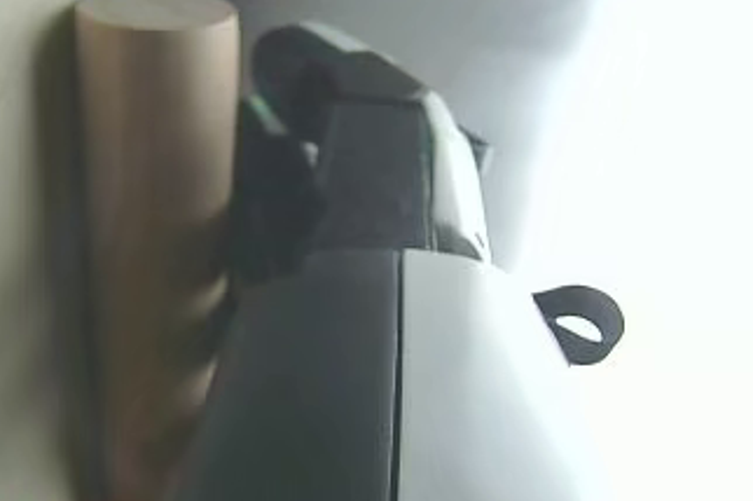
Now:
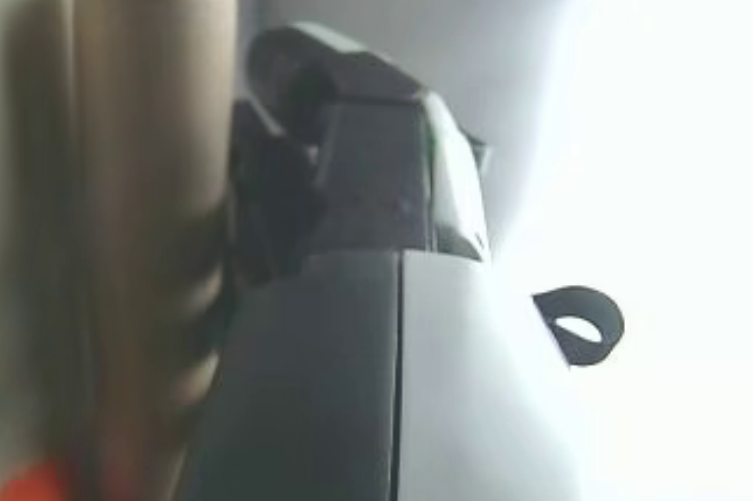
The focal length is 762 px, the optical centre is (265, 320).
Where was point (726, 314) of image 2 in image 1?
[727, 384]
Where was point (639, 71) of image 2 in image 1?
[641, 138]
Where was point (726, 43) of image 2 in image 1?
[734, 110]
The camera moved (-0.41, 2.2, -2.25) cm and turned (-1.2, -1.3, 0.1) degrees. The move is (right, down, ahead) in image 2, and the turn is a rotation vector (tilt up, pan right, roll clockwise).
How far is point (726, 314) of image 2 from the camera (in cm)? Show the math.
Match in image 1: (727, 384)
Lens distortion: small
Without the rotation = (727, 384) rotated by (1.2, 1.3, -0.1) degrees = (750, 368)
Parallax in y = 368 - 314 = 54 px
Pixels from centre = 368 - 320 = 48 px
Depth = (focal length * move down - pixels from centre * move ahead) / parallax = (762 * 2.2 - 48 * (-2.25)) / 54 = (1676.4 - (-108)) / 54 = 1784.4 / 54 = 33.0 cm
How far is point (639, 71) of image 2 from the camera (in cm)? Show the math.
Match in image 1: (641, 138)
Lens distortion: small
Without the rotation = (641, 138) rotated by (1.2, 1.3, -0.1) degrees = (664, 118)
Parallax in y = 118 - 71 = 47 px
Pixels from centre = 118 - 320 = -202 px
Depth = (focal length * move down - pixels from centre * move ahead) / parallax = (762 * 2.2 - (-202) * (-2.25)) / 47 = (1676.4 - 454.5) / 47 = 1221.9 / 47 = 26.0 cm
